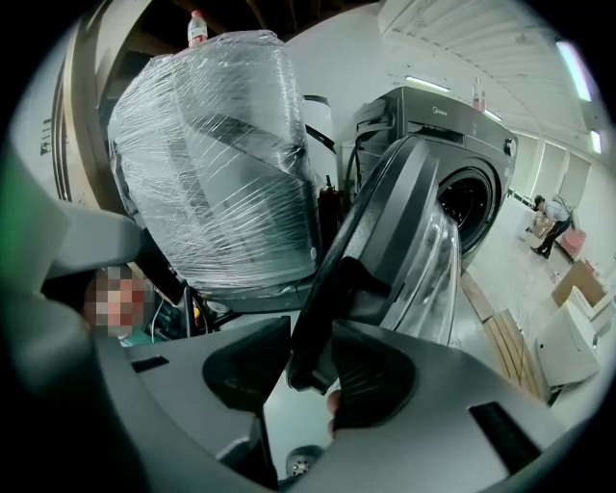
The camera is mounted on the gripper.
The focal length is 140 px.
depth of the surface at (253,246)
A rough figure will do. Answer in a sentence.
The depth is 44 cm.
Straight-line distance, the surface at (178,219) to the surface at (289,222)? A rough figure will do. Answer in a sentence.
My estimate is 35 cm.
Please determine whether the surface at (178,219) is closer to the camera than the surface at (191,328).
yes
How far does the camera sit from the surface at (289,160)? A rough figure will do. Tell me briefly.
Approximately 35 cm.
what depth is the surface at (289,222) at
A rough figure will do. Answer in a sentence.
The depth is 43 cm.
